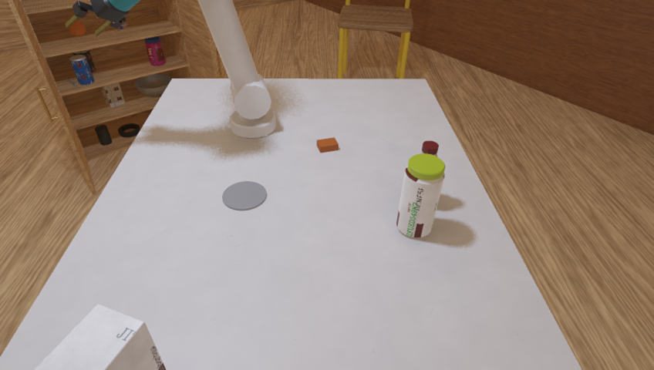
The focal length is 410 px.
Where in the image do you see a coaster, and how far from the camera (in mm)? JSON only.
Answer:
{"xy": [244, 196], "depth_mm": 850}

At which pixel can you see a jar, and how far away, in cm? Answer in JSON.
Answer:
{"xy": [420, 194], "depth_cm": 70.0}

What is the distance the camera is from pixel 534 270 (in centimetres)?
153.1

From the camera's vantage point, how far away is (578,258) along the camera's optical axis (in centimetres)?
158.3

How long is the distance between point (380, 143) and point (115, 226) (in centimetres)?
61.9

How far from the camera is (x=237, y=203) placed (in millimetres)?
833

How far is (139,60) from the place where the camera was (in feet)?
6.969

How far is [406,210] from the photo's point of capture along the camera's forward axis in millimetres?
735

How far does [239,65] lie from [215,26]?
0.096 metres

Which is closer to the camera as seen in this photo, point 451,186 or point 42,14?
point 451,186

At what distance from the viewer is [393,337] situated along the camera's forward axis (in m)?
0.609

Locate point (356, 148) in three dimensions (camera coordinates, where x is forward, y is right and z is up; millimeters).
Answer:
(1007, 73, 90)

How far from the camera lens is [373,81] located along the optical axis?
1.316 meters

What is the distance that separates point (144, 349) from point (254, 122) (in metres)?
0.703

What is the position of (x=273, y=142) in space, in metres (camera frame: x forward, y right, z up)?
(1.022, -0.134, 0.107)

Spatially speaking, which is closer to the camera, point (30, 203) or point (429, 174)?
point (429, 174)

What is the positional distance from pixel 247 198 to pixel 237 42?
350 mm

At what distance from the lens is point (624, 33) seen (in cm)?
225.7

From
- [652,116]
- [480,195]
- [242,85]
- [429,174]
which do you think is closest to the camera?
[429,174]

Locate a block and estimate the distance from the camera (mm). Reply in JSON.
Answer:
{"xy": [327, 145], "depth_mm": 984}
